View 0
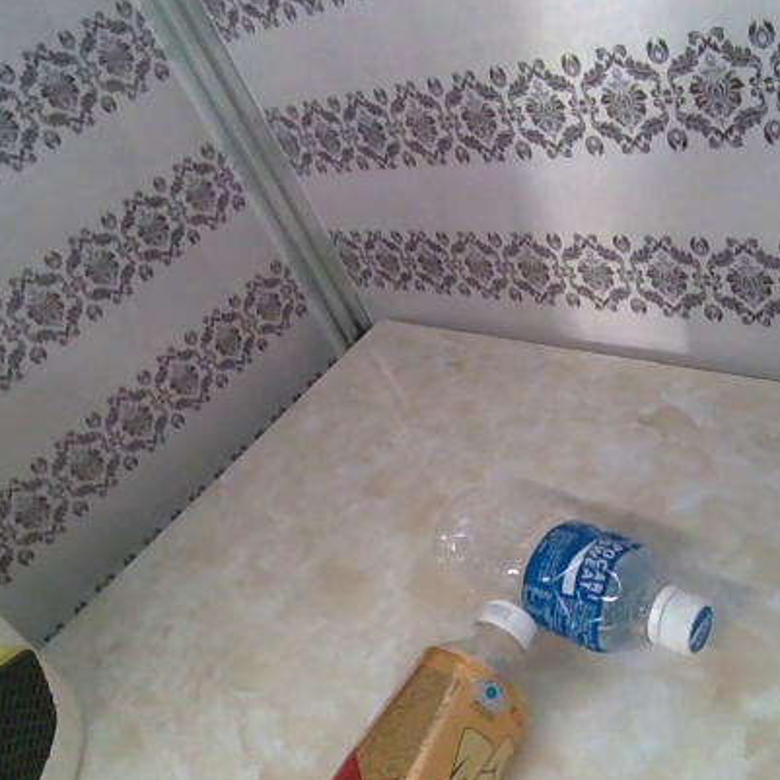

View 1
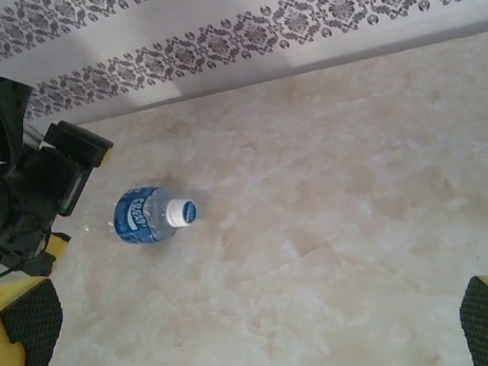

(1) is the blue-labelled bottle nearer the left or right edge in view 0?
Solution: right
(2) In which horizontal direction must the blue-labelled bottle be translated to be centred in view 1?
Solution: right
